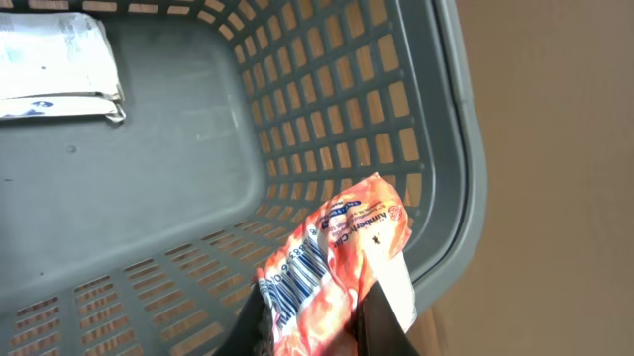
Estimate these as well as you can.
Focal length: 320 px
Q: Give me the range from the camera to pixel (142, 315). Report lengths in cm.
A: 20.6 centimetres
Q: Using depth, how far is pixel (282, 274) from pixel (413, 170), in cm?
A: 18.7 centimetres
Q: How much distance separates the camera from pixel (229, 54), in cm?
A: 36.7 centimetres
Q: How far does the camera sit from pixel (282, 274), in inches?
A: 3.1 inches
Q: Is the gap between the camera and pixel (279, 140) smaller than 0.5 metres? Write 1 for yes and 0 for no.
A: 1
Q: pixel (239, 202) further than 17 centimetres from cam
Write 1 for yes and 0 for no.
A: 1
